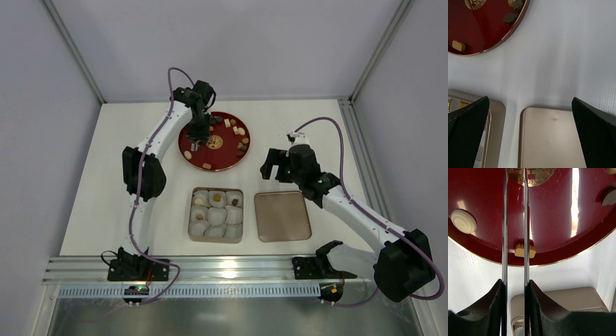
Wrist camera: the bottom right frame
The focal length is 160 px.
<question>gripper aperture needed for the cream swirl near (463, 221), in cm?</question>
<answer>2.6 cm.</answer>
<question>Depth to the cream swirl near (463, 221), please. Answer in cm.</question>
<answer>21.7 cm.</answer>
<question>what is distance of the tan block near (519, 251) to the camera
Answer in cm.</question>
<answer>24.2 cm.</answer>
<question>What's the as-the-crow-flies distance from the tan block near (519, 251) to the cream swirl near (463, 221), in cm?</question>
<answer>9.1 cm.</answer>
